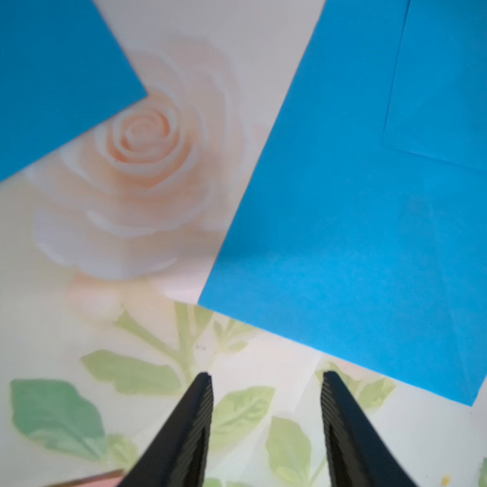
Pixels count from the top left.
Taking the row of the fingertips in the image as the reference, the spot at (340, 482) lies below it.
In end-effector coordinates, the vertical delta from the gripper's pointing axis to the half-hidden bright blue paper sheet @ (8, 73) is 3.6 inches up.
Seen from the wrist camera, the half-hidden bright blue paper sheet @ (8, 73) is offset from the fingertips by 3.9 inches left.
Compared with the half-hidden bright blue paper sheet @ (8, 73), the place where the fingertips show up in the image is lower.
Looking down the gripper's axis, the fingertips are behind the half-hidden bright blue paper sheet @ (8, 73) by 2.2 inches.
